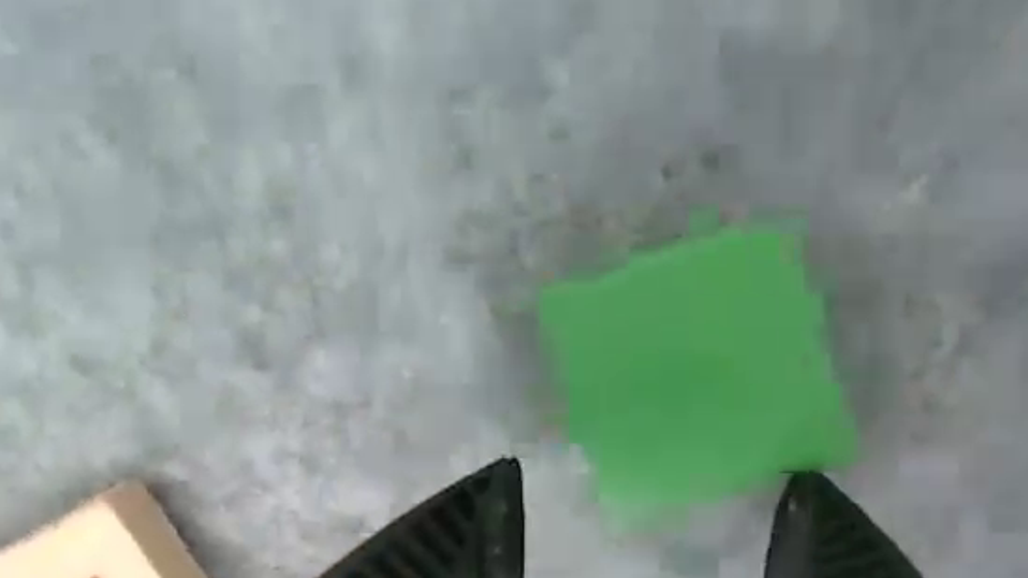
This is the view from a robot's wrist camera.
Estimate the green square's real width, not how big it looks in the image. Give it in centimetres.
3.9 cm
Work out how far the green square is from the camera's viewpoint. Give it in centimetres.
12.1 cm
